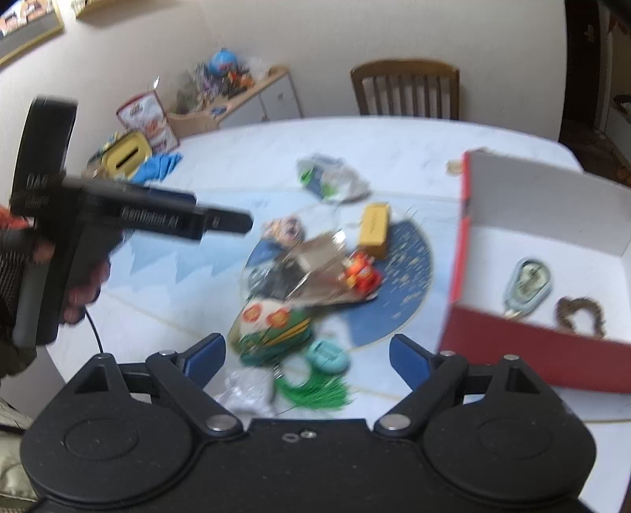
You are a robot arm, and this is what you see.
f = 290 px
Distance from camera to the green tassel at (x=316, y=389): does it exceed 11 cm? True or false?
Answer:
true
Which one is less deep in the scene, the surface at (x=444, y=173) or the red box at (x=525, y=347)?
Answer:
red box at (x=525, y=347)
what is the distance from camera to the surface at (x=350, y=194) minus the distance to the surface at (x=469, y=322)
(in centimeters)
Answer:
24.4
Work out how far the surface at (x=444, y=173) is from the red box at (x=525, y=347). (in centimeters)
Answer:
34.8
What's the depth to the surface at (x=493, y=415)? (in centimeters)
Answer:
5.2
From the camera, how far is the surface at (x=460, y=163)? (in centimeters)
Answer:
41.6
I'd like the distance from the camera to the surface at (x=371, y=83). (in centimeters)
Answer:
105.8
